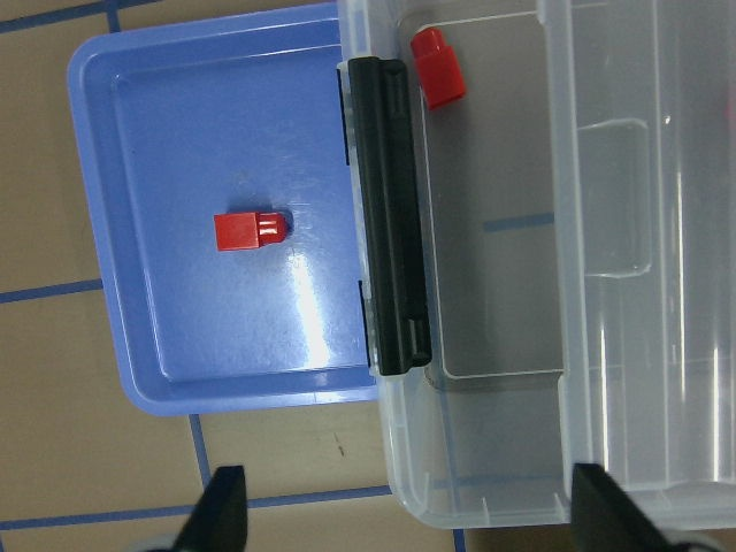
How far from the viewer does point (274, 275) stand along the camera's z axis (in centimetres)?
49.1

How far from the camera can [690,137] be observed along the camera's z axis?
444 mm

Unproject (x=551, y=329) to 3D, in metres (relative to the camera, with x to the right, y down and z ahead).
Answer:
(0.161, 0.049, 0.479)

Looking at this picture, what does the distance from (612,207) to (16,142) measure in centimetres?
54.3

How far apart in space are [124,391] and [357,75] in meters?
0.368

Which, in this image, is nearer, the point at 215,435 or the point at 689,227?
the point at 689,227

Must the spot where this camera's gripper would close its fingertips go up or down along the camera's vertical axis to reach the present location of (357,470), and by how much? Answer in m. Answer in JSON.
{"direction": "down", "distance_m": 0.131}

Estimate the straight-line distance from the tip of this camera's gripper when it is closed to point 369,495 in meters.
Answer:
0.390

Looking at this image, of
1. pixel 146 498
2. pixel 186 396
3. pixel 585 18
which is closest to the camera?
pixel 585 18

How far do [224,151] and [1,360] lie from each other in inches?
12.24

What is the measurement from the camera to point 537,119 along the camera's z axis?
0.451 meters

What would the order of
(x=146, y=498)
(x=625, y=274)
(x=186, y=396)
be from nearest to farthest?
(x=625, y=274) → (x=186, y=396) → (x=146, y=498)

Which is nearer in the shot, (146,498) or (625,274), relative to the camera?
(625,274)

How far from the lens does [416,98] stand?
0.456 metres

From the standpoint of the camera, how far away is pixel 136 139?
1.581ft

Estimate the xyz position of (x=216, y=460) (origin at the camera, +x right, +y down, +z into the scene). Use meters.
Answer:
(-0.154, 0.182, 0.524)

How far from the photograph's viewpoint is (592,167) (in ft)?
1.491

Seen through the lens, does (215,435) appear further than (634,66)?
Yes

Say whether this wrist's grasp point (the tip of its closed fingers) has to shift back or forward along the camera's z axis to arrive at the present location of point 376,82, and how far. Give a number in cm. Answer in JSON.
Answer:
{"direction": "forward", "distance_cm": 13.2}

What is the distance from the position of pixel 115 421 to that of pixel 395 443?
0.337m

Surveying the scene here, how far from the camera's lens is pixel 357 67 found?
29.1cm

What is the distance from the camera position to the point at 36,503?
54.8 centimetres

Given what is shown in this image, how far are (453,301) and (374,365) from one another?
176mm

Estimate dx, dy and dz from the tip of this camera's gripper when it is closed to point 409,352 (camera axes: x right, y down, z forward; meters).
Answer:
(0.010, -0.013, 0.154)

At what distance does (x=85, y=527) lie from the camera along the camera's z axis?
1.796ft

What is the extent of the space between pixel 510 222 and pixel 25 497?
56.0cm

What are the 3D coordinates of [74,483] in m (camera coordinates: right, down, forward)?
(-0.305, 0.213, 0.541)
